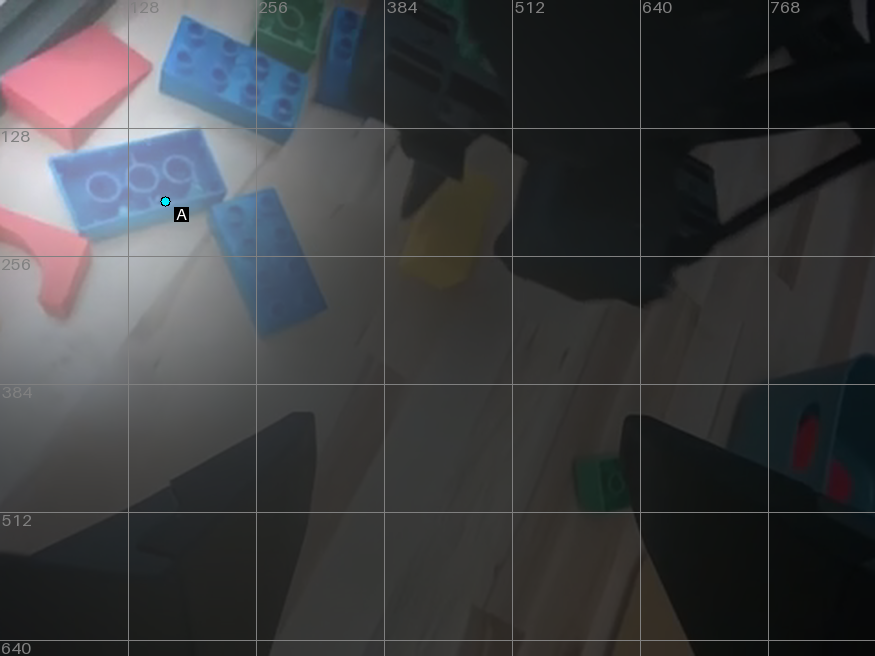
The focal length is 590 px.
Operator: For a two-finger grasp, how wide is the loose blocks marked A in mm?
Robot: 35 mm
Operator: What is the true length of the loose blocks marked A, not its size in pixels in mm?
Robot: 63 mm
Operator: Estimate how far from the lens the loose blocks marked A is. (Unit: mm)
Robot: 263 mm
